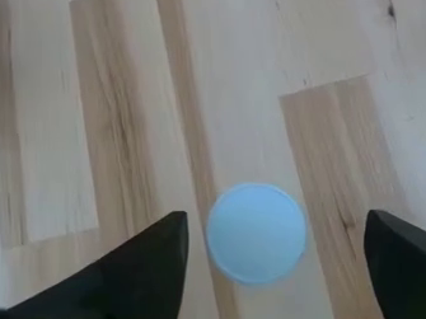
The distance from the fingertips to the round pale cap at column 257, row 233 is 0.7 centimetres.
